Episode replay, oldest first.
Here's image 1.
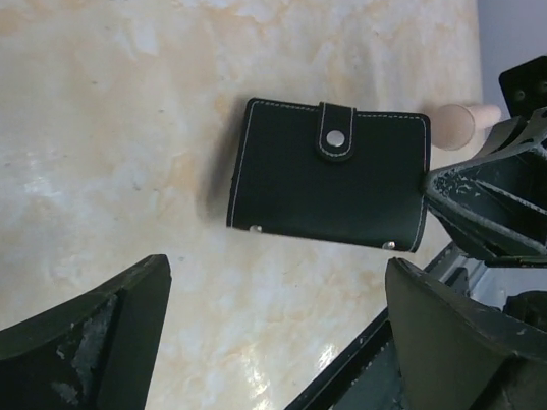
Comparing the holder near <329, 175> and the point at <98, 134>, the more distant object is the holder near <329, 175>.
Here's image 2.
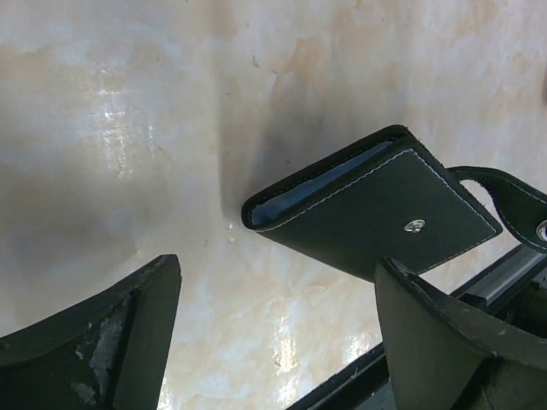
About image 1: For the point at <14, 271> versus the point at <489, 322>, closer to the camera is the point at <489, 322>.
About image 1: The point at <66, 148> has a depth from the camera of 18.5 cm.
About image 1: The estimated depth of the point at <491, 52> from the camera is 65.1 cm.
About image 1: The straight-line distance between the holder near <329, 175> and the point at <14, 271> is 15.4 cm.
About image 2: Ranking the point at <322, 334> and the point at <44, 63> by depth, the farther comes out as the point at <322, 334>.
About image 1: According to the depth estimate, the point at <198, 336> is 24.1 cm from the camera.
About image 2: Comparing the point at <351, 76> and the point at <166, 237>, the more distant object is the point at <351, 76>.
